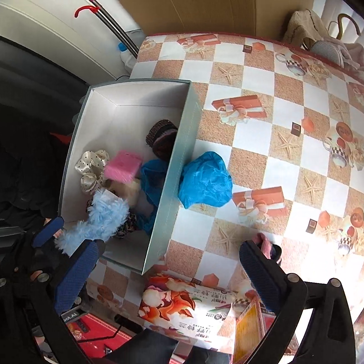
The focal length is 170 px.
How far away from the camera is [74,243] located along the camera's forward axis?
0.207 metres

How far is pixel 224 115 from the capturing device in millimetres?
295

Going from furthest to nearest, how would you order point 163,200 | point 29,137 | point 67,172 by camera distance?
point 29,137, point 67,172, point 163,200

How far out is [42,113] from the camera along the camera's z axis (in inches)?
28.51

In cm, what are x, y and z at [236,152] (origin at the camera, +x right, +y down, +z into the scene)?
(9.5, -5.2, 28.8)

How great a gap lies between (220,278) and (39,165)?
64.2 cm

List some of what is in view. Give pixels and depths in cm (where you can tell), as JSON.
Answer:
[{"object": "white box", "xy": [183, 132], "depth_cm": 22.9}, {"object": "pink foam sponge", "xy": [122, 166]}, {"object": "floral tissue box", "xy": [186, 305], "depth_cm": 22.7}]

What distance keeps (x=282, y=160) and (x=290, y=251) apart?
163 millimetres

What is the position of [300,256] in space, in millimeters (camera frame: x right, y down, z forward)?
(221, 131, 242)

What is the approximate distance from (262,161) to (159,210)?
0.634 feet

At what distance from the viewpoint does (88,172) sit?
29.9 centimetres

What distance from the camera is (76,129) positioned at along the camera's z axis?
0.875ft

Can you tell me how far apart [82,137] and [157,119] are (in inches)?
6.01

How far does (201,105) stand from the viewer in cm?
29.0

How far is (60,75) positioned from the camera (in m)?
0.727

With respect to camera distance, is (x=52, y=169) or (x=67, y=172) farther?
(x=52, y=169)

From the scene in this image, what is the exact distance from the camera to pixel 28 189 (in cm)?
42.9

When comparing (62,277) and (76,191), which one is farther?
(76,191)
